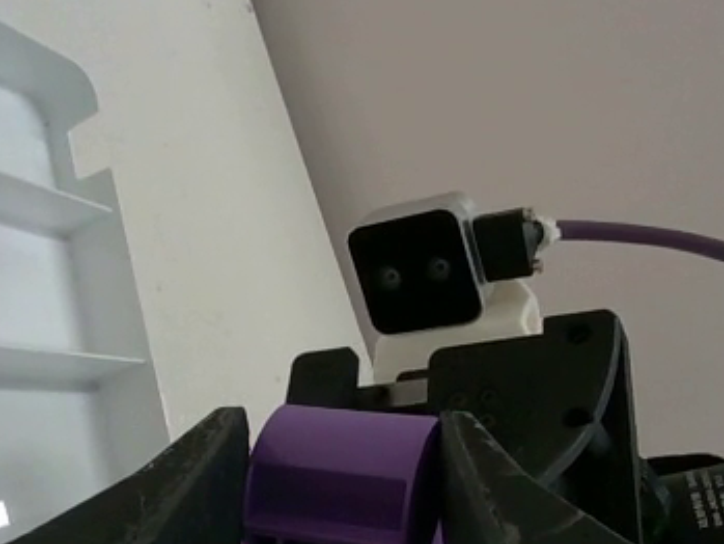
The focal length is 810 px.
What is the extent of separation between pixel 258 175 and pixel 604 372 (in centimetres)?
49.2

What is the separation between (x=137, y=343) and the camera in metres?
0.393

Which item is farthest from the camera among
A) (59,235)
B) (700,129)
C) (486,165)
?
(486,165)

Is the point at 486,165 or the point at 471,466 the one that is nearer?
the point at 471,466

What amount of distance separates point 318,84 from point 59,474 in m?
0.542

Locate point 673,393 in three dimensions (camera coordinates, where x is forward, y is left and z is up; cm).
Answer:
(66.9, -26.2, -10.2)

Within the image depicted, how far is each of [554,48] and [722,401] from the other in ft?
1.102

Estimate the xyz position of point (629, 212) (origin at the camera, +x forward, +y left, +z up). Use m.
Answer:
(0.691, -0.229, 0.050)

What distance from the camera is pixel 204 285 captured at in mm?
528

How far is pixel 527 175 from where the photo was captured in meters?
0.728

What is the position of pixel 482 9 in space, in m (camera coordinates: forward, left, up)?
(0.753, -0.110, 0.237)

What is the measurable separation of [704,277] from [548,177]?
0.158 metres

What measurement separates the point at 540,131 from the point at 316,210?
0.698 ft

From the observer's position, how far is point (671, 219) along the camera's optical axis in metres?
0.678

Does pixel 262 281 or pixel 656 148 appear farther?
pixel 656 148

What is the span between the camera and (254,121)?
0.700 metres

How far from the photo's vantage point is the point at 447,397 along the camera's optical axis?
231 mm

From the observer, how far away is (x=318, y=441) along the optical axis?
0.142 metres

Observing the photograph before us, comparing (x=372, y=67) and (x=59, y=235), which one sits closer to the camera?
(x=59, y=235)

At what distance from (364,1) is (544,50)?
18.6 cm

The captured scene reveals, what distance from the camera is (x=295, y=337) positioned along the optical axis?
2.025ft

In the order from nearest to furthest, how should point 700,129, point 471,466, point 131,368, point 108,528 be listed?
1. point 108,528
2. point 471,466
3. point 131,368
4. point 700,129

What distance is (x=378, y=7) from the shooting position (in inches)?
31.30
